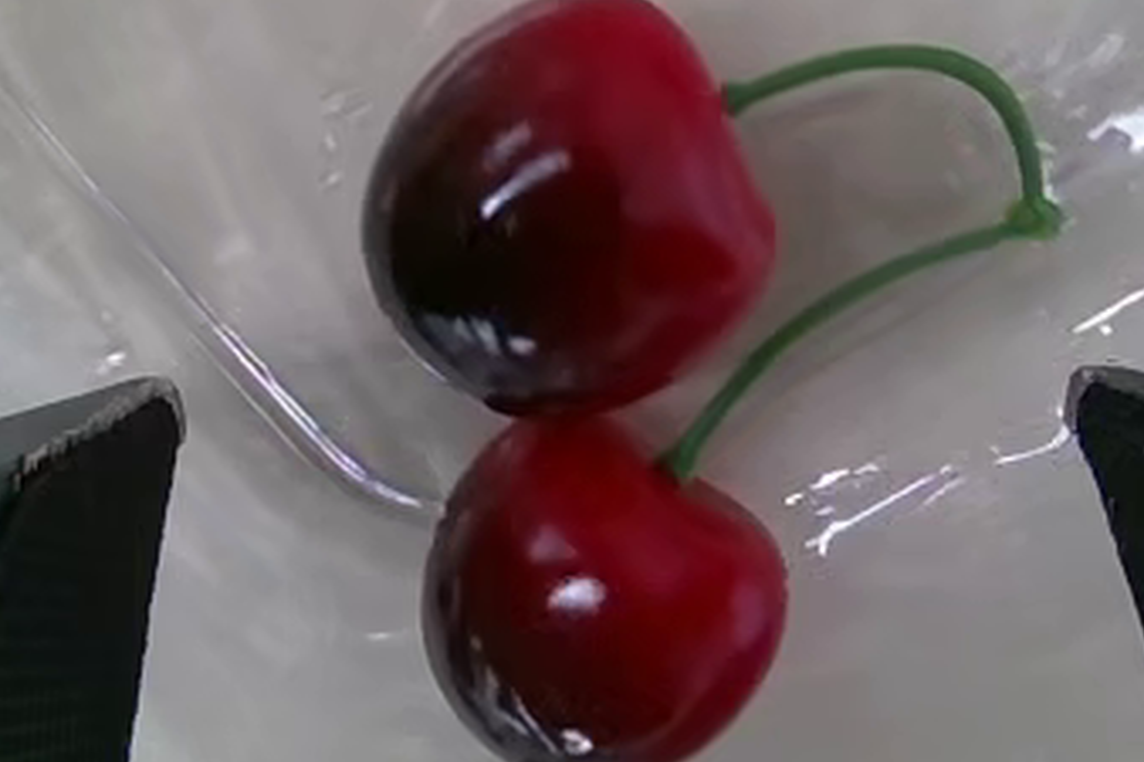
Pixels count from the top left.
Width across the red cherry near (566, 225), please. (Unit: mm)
31

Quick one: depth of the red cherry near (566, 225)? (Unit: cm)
9.5

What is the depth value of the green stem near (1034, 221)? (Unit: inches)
4.8

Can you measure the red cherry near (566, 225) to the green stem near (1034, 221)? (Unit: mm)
51

